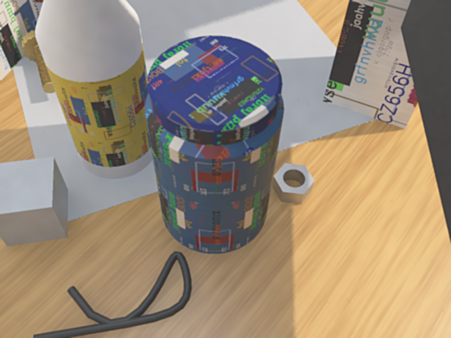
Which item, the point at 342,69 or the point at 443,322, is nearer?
the point at 443,322

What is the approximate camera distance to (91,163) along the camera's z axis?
1.165 ft

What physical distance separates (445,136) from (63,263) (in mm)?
245

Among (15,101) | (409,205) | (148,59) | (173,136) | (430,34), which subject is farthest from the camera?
(148,59)

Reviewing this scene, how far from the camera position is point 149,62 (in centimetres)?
44.3

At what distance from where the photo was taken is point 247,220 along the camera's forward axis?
301 millimetres

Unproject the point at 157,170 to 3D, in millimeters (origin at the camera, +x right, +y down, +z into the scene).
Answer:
(-39, 1, 282)

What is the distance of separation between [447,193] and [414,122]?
178 millimetres

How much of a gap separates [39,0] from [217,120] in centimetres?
34.8

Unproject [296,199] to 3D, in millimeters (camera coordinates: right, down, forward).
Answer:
(51, 22, 353)

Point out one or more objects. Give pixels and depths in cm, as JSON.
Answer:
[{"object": "nut", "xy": [296, 175], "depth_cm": 36.4}]

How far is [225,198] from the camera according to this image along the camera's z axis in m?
0.271

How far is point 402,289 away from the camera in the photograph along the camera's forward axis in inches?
12.59

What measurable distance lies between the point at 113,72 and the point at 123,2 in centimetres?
4.1

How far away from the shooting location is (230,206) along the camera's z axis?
0.916ft

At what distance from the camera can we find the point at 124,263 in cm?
32.7

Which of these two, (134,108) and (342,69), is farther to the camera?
(342,69)

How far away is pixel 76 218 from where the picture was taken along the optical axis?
34.6cm
